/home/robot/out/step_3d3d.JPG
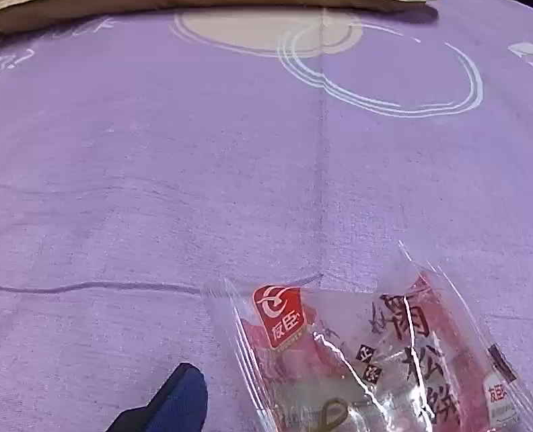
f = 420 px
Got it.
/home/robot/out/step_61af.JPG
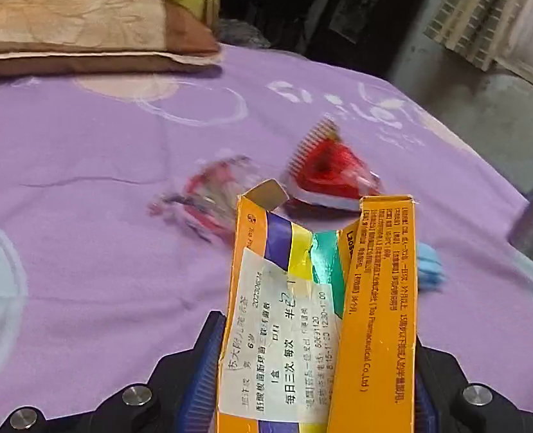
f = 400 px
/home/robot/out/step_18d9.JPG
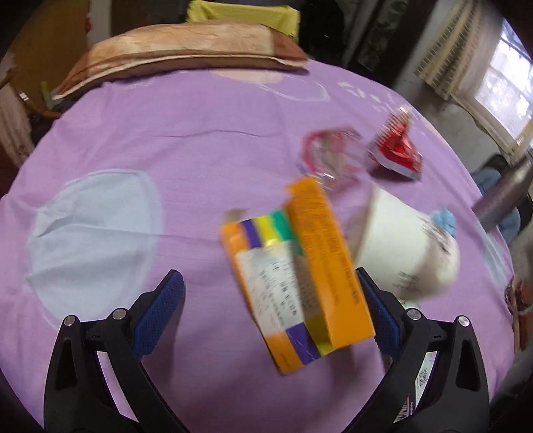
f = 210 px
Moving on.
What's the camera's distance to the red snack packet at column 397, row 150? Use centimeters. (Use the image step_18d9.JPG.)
20 cm.
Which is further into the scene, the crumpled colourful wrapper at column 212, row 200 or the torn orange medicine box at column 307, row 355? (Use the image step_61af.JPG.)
The crumpled colourful wrapper.
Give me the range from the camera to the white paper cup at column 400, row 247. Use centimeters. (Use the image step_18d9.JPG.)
11 cm.
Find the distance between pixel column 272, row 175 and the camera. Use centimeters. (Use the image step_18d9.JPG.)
19 cm.
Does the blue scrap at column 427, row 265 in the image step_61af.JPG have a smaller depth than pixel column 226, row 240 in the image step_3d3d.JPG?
No.
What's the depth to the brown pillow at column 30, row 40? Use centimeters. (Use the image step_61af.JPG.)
42 cm.
